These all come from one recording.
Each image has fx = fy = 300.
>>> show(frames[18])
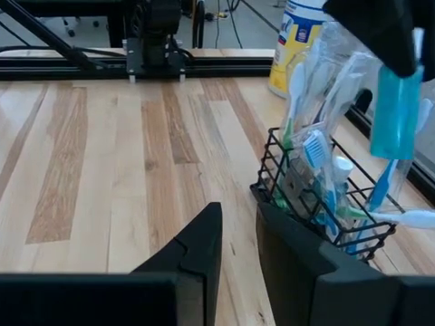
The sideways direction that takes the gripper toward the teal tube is right.
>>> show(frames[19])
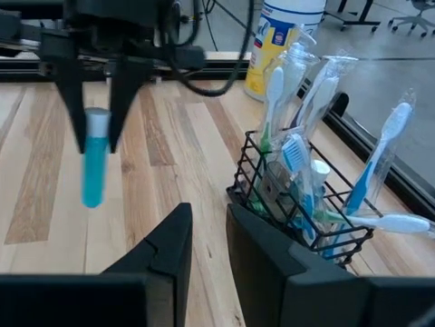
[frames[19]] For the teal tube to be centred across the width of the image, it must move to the right.
